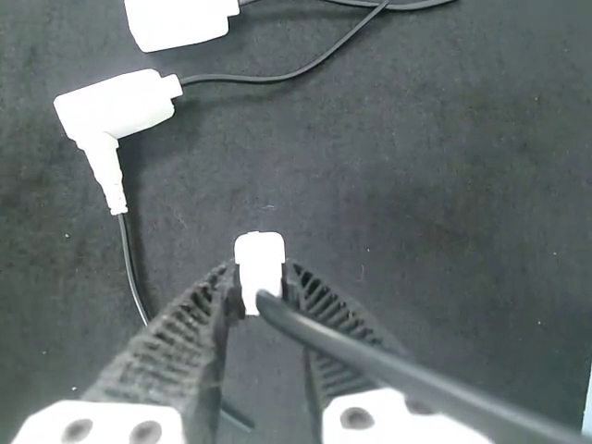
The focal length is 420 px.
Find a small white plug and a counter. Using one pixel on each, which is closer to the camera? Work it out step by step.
Small white plug: at (260, 252), depth ≈ 12.6 cm
Counter: at (416, 185), depth ≈ 22.7 cm
Depths: 12.6 < 22.7
Closer to the camera: small white plug
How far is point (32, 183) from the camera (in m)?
0.209
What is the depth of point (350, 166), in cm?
22.5
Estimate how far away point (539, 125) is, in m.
0.238
